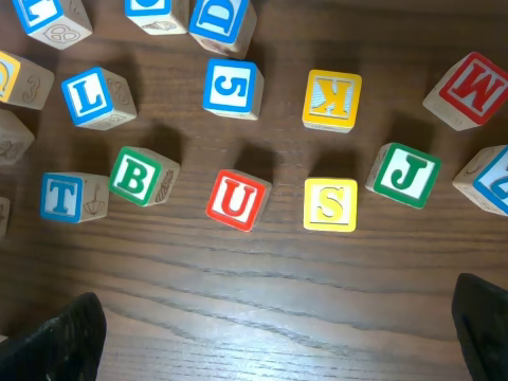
Would panning the wrist camera slightly left bring the green-topped cube seen at (401, 180) nearer the image centre? Answer: no
Does the green-topped cube seen at (401, 180) fall inside the left half of the frame? Answer: no
